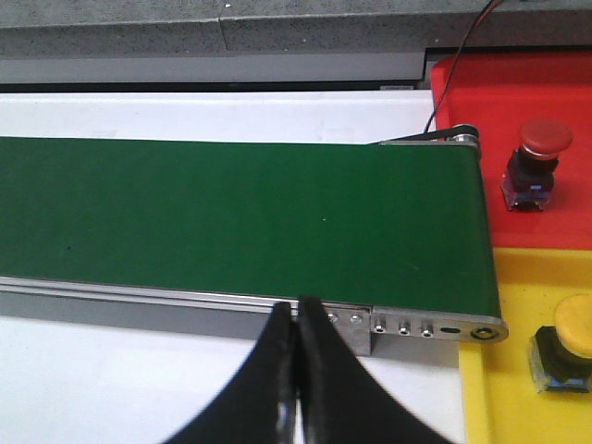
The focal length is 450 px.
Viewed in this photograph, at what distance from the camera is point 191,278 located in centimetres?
31.3

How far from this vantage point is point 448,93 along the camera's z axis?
47.7cm

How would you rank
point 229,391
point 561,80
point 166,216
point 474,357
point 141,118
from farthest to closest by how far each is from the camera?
point 141,118 > point 561,80 > point 166,216 > point 474,357 > point 229,391

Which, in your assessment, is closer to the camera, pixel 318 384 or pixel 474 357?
pixel 318 384

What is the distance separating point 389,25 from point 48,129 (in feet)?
1.381

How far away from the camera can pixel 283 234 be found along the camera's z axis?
0.329 meters

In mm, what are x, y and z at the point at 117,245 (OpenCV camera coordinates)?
(-131, 26, 340)

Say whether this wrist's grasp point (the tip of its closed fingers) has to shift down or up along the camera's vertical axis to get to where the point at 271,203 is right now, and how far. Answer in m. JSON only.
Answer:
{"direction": "up", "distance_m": 0.038}

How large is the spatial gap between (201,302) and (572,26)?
1.406ft

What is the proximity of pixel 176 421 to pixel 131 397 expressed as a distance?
41mm

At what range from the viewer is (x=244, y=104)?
0.553 meters

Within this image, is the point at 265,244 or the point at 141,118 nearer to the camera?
the point at 265,244

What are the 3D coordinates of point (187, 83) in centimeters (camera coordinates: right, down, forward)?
(-13.5, -16.2, 58.1)

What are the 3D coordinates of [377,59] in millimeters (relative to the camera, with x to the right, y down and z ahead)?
(95, -169, 512)

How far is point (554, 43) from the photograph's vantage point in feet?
1.501

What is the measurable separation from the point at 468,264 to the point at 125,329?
0.269 meters

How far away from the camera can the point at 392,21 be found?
0.464m

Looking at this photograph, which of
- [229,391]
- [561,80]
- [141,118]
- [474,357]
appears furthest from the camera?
[141,118]

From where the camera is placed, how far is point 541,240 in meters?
0.347

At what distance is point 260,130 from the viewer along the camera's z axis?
20.32 inches

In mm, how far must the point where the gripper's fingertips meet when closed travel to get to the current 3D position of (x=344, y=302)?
177

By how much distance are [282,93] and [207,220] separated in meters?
0.264

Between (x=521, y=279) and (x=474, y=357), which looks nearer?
(x=474, y=357)

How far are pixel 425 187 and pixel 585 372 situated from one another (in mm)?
152

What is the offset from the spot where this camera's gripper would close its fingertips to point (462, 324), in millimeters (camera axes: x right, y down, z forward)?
(98, 36, 157)

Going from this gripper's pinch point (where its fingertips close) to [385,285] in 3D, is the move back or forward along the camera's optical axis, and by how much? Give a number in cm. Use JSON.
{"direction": "forward", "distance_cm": 17.6}

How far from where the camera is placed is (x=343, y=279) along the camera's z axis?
0.981 ft
